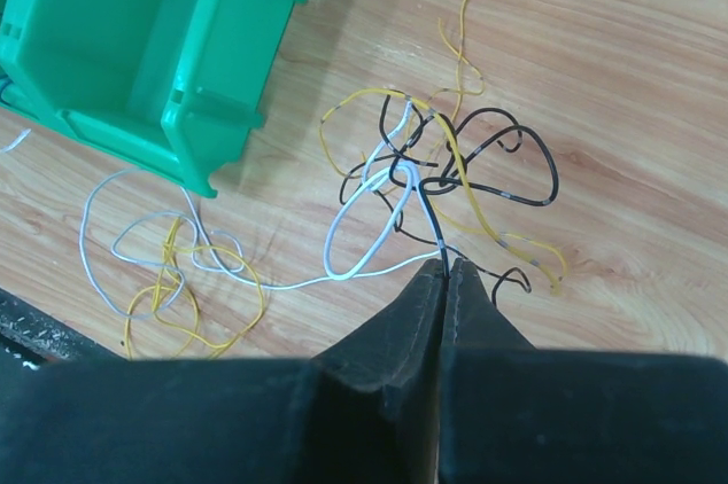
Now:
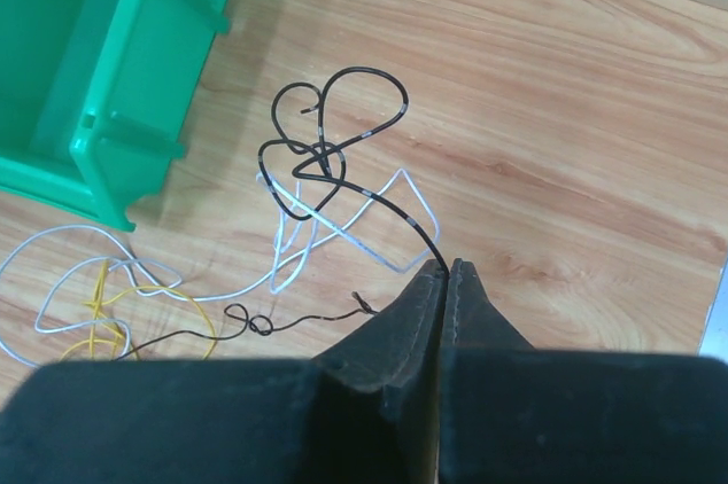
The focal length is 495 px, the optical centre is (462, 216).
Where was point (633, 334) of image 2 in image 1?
[700, 340]
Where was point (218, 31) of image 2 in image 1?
[297, 1]
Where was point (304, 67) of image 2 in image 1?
[380, 40]
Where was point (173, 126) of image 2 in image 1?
[253, 97]
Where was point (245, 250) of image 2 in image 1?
[316, 222]
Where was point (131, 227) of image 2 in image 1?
[213, 194]
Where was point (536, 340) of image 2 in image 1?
[598, 336]
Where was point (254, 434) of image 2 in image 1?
on the gripper
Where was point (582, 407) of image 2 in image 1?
on the gripper
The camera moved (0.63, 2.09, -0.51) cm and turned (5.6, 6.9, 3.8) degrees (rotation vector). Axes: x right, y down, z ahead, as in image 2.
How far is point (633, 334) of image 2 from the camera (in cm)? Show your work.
In image 1: (700, 340)
Lens distortion: small
Without the rotation = (700, 340) rotated by (-5.6, -6.9, -3.8) degrees = (645, 371)
Parallax in y = 371 − 334 = 37 px
Pixels from centre = 371 − 216 = 155 px
Depth = (focal length × move down − pixels from centre × move ahead) / parallax = (495 × 2.09 − 155 × (-0.51)) / 37 = (1034.55 − (-79.05)) / 37 = 1113.6 / 37 = 30.1 cm
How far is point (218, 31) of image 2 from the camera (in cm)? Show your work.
In image 1: (297, 1)
Lens distortion: small
Without the rotation = (297, 1) rotated by (-5.6, -6.9, -3.8) degrees = (222, 61)
Parallax in y = 61 − 31 = 30 px
Pixels from centre = 61 − 216 = -155 px
Depth = (focal length × move down − pixels from centre × move ahead) / parallax = (495 × 2.09 − (-155) × (-0.51)) / 30 = (1034.55 − 79.05) / 30 = 955.5 / 30 = 31.9 cm
